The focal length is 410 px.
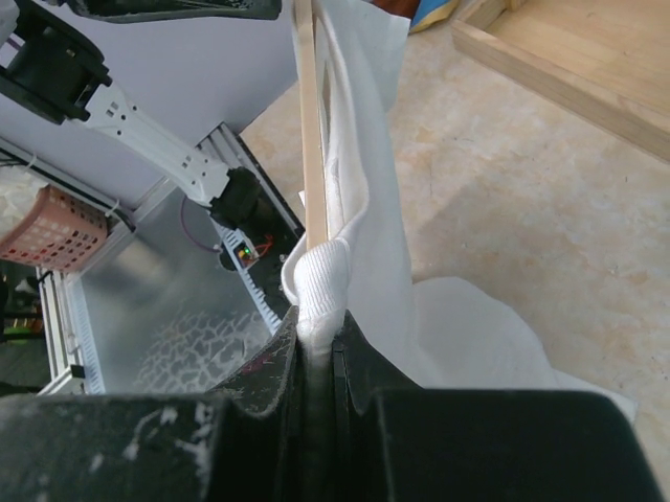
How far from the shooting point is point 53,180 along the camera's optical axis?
77.1 cm

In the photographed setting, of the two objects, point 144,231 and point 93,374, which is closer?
point 93,374

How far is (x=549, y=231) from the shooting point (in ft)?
1.69

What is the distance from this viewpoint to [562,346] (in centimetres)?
46.3

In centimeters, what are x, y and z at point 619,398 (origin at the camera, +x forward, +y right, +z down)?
(42.3, 29.7, 15.1)

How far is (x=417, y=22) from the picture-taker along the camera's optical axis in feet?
2.33

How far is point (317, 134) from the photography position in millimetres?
152

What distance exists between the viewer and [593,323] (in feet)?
1.50

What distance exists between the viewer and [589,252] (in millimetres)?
486

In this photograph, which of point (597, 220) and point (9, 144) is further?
point (9, 144)

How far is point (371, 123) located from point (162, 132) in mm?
406

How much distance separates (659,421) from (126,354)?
0.80 m

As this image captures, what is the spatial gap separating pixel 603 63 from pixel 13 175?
1.02m

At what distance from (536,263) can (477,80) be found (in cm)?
31.7

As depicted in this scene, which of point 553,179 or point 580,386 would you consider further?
point 553,179

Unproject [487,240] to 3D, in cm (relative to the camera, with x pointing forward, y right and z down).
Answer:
(54.6, 20.3, -1.9)

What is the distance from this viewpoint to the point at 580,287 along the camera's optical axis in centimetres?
47.7

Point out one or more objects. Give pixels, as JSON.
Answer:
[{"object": "t-shirt", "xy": [360, 200]}]
